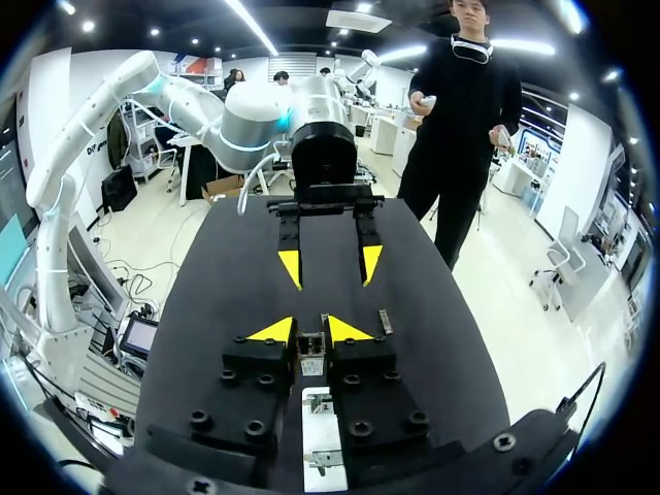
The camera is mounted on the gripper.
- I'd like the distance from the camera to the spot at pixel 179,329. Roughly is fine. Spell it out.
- thirty-four centimetres
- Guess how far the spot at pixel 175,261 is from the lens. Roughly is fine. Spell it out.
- one hundred fifty centimetres
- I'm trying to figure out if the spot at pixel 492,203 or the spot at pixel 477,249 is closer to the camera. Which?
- the spot at pixel 477,249
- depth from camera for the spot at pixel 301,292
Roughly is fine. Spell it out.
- forty-three centimetres
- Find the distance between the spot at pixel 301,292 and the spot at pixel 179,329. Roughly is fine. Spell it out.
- twenty-six centimetres
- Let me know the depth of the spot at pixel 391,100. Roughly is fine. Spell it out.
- four hundred eighty-eight centimetres
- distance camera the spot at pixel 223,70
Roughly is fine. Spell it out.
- four hundred fourteen centimetres
